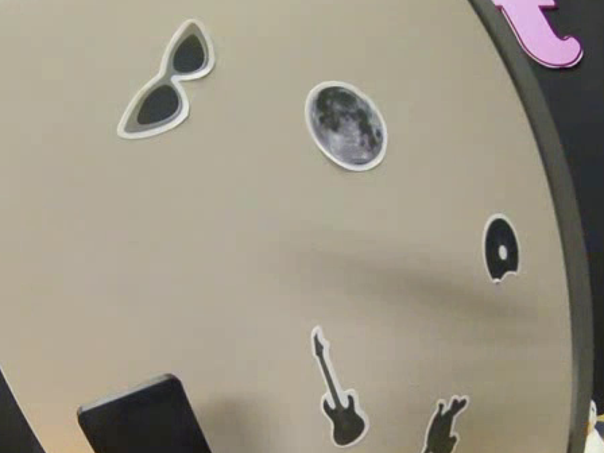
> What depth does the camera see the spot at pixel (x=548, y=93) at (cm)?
That's 71.7 cm.
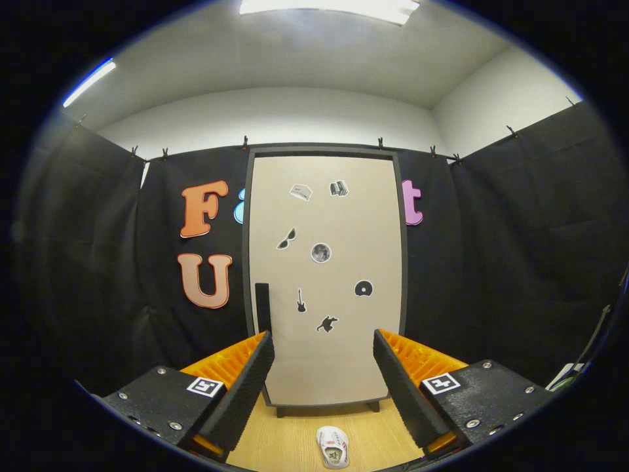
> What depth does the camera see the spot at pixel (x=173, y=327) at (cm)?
That's 82.1 cm.
